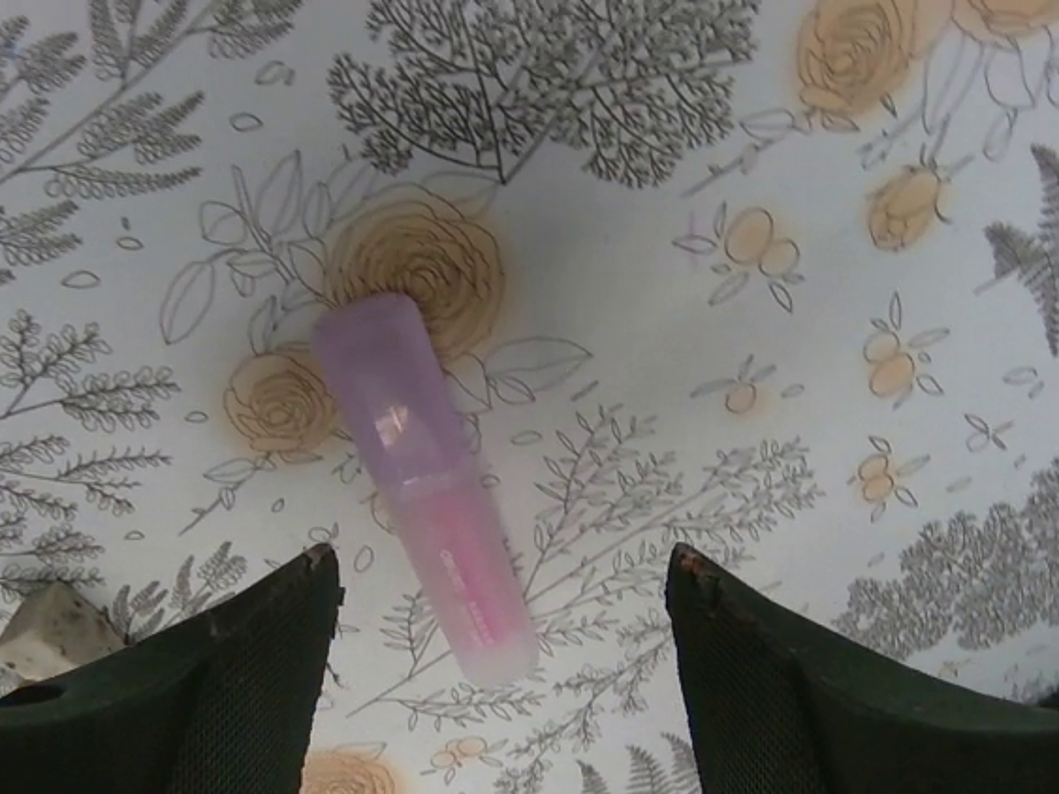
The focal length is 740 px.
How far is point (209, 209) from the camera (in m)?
0.149
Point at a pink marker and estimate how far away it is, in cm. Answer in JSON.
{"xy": [375, 349], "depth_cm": 15.0}
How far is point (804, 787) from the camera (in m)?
0.079
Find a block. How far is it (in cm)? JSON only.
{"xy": [57, 631], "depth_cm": 17.5}
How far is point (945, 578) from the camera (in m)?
0.241
